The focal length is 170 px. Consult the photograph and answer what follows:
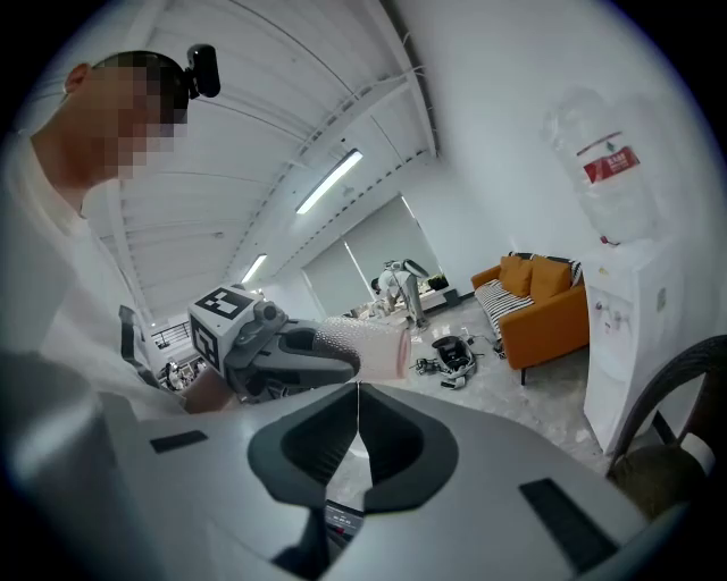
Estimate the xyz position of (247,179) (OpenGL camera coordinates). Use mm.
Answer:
(-1379, 1426, -1586)

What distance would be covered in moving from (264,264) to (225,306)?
4.74m

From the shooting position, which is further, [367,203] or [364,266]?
[364,266]

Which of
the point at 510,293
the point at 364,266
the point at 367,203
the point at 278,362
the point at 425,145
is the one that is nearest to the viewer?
the point at 278,362

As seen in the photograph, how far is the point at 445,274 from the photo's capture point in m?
3.18

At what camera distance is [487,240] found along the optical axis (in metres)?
2.57

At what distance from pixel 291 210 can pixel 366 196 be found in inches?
68.68

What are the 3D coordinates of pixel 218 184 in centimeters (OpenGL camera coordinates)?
(-161.5, 128.8, -138.0)

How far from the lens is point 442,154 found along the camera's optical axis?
244.5 cm

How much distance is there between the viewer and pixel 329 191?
9.038ft

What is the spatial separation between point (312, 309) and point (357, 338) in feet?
17.08

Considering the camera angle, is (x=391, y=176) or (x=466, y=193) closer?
(x=466, y=193)

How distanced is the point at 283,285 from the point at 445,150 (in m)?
5.65

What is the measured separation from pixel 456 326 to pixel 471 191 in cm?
213.5

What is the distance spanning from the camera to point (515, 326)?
2.699 feet

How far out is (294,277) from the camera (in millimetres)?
5259

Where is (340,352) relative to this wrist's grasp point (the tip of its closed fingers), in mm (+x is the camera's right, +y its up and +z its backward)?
(-16, -3, -67)

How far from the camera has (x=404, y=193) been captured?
314.9 centimetres

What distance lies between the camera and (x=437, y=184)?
2.78 m

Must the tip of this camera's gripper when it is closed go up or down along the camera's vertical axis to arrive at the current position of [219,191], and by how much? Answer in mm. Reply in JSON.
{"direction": "up", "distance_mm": 1318}

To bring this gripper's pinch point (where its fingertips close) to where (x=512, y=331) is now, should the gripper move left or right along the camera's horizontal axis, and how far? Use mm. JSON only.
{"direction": "right", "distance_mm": 924}

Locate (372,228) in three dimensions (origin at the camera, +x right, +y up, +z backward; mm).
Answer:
(232, 1631, -3834)

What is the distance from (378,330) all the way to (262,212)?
116.76 inches

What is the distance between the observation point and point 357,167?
2.45 meters

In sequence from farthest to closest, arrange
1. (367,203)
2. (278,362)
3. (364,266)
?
(364,266) → (367,203) → (278,362)

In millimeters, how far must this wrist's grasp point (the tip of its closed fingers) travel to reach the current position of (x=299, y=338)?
121

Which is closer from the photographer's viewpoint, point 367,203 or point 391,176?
point 391,176
